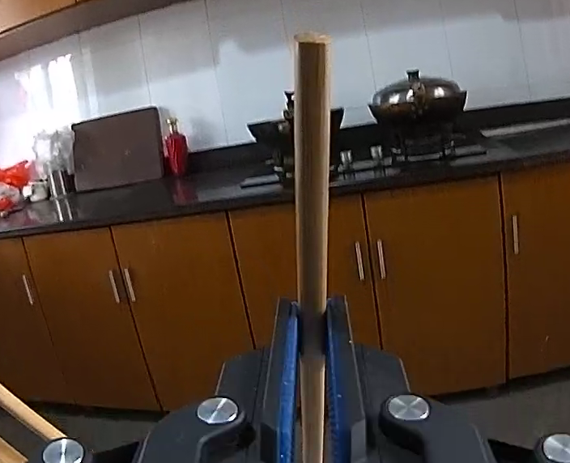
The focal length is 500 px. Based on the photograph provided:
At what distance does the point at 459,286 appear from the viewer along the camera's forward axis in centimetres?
135.2

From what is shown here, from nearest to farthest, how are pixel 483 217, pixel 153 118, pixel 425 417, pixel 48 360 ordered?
pixel 425 417 → pixel 483 217 → pixel 48 360 → pixel 153 118

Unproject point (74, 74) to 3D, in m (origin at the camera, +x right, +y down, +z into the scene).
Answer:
(-0.927, -0.663, 1.976)

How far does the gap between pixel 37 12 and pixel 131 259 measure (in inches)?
38.41

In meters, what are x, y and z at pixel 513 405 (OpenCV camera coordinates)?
(0.696, 0.553, 1.373)

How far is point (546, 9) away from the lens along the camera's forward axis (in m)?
1.581

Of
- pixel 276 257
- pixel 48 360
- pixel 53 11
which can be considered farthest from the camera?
pixel 48 360

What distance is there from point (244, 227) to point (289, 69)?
28.96 inches

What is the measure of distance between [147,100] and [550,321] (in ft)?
5.545

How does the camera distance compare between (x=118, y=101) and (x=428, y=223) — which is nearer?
(x=428, y=223)

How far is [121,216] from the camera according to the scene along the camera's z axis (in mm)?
1458

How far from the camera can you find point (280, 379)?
9.2cm

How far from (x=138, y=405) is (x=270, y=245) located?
0.792m

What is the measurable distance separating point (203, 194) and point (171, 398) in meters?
0.706

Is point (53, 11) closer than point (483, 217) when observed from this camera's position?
No

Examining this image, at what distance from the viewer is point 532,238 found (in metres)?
1.279

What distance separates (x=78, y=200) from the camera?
71.23 inches

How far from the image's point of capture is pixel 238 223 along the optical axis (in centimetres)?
140.3

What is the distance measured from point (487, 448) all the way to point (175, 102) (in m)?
1.988

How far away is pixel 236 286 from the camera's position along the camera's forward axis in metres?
1.453

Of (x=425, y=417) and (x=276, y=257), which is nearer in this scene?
(x=425, y=417)

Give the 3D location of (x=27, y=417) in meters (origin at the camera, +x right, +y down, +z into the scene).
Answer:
(-0.115, 0.084, 0.191)

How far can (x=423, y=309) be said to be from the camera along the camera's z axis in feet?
4.548
